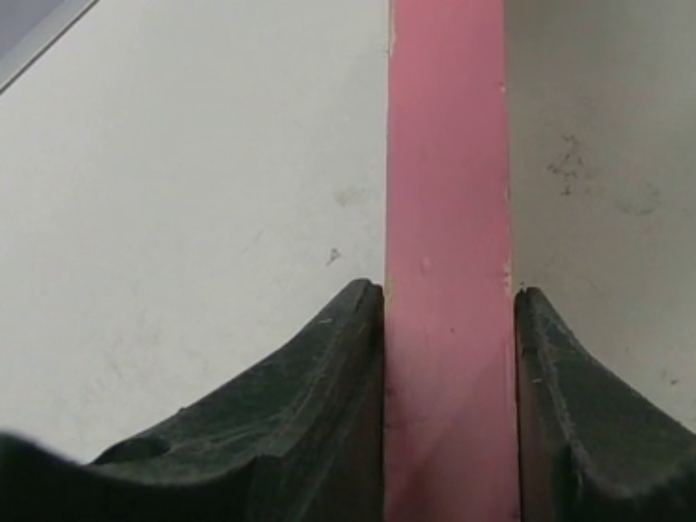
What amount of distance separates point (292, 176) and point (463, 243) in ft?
1.344

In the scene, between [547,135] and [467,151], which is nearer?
[467,151]

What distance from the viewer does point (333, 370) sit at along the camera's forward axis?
10.2 centimetres

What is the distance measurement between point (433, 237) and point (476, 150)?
0.016 meters

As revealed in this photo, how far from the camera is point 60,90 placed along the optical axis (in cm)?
60.6

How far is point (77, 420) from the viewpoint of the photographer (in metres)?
0.534

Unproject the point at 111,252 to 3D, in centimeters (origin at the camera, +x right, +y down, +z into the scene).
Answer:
(-15.1, -0.7, 55.6)

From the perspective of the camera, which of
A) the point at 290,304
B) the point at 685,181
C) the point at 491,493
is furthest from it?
the point at 290,304

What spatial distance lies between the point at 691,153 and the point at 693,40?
74 mm

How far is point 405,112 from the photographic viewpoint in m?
0.129

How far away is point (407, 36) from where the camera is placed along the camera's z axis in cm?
13.4

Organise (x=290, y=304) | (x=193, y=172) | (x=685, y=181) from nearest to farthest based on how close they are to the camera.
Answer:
1. (x=685, y=181)
2. (x=290, y=304)
3. (x=193, y=172)

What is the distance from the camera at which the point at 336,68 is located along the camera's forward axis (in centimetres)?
53.4

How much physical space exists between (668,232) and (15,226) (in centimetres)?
43.1

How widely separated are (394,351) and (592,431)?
0.144 feet

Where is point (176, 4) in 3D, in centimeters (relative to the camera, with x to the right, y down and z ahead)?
(-12.0, -18.4, 59.1)

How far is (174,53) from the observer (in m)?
0.581

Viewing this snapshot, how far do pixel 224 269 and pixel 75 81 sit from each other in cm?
19.4

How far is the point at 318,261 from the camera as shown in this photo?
504 millimetres

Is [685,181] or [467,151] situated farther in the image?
[685,181]

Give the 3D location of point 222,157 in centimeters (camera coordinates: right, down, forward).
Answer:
(-8.0, -6.9, 54.6)

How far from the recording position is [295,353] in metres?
0.109

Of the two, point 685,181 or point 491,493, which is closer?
point 491,493
